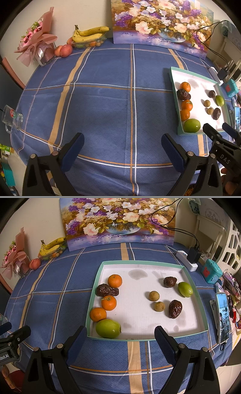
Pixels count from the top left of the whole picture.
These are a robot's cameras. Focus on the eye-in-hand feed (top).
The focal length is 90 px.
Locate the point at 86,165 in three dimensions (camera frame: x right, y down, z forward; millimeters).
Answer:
(-86, 140, 176)

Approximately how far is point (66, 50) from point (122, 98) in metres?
0.401

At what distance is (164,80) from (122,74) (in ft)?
0.474

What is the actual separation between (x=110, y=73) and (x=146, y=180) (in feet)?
1.073

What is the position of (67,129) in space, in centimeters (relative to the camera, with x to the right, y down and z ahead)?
(-14.9, 6.3, 21.7)

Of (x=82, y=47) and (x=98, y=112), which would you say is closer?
(x=98, y=112)

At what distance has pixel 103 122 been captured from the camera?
8.84 inches

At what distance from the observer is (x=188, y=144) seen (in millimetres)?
185

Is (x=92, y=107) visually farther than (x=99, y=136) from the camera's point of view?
Yes

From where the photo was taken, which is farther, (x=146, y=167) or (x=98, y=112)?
(x=98, y=112)

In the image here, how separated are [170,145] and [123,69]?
0.283m

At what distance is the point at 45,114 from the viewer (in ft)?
0.778

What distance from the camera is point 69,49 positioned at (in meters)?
0.358

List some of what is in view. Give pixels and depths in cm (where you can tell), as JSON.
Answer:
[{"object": "pink bouquet", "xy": [36, 43]}, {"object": "glass mug", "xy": [12, 118]}, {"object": "large green fruit", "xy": [192, 125], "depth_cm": 17.7}]

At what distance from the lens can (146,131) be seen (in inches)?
8.30

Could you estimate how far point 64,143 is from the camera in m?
0.198

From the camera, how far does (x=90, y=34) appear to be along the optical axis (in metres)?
0.356

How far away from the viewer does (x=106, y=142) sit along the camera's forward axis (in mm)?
202
